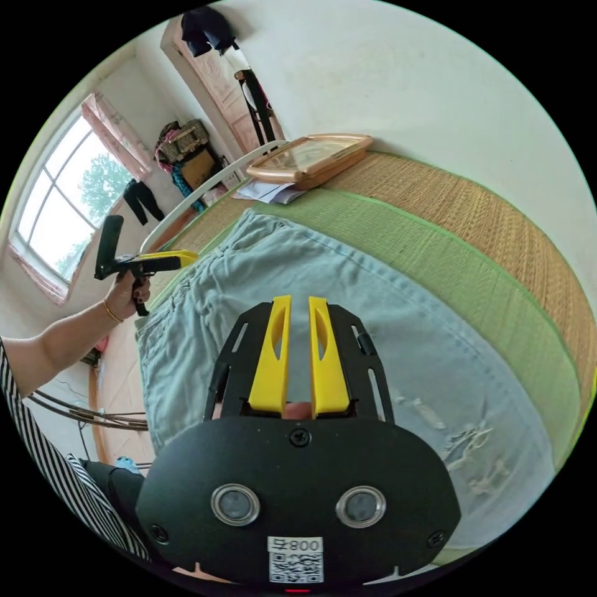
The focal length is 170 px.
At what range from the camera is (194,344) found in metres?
0.342

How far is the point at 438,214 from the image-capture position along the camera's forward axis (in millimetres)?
302

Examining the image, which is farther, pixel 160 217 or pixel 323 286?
pixel 160 217

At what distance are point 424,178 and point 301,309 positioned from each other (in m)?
0.538

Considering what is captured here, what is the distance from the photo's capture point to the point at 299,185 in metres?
0.465

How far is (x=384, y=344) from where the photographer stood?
0.245 meters

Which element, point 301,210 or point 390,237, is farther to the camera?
point 301,210

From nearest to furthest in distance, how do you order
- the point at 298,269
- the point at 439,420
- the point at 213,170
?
the point at 439,420 → the point at 298,269 → the point at 213,170

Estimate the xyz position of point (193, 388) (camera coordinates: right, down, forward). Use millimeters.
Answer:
(-220, 175, 294)

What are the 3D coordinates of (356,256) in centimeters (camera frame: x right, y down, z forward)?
(10.6, -9.0, 31.9)

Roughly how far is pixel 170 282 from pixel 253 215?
0.372 m

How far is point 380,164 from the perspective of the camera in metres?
0.449

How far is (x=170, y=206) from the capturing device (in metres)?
2.134

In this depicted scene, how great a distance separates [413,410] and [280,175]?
2.161ft

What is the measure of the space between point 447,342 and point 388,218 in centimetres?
28.7

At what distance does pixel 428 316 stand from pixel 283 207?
0.483 meters

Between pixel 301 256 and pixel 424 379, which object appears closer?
pixel 424 379

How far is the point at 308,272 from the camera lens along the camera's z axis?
344mm

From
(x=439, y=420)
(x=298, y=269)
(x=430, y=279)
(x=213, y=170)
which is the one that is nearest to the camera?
(x=439, y=420)

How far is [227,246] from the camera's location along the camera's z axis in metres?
0.449

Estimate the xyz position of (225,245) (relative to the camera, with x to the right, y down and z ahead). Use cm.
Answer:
(-21.8, -16.8, 46.1)

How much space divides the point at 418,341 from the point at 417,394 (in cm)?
7.9

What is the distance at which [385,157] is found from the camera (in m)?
0.464
